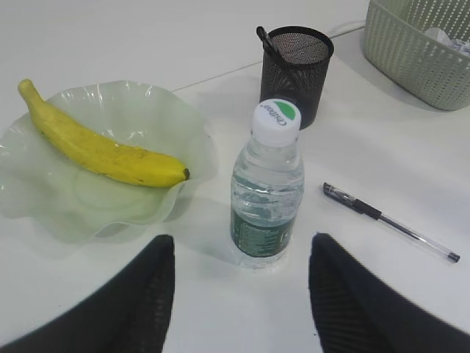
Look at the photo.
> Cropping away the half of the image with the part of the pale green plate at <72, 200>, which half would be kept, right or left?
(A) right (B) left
A
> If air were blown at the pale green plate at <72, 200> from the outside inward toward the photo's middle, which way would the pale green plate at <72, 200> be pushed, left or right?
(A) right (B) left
A
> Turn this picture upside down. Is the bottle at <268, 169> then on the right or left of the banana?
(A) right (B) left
B
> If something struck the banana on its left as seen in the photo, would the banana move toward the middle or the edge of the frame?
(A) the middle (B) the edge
A
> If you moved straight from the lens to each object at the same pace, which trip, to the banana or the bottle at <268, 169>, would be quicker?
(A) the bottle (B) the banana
A
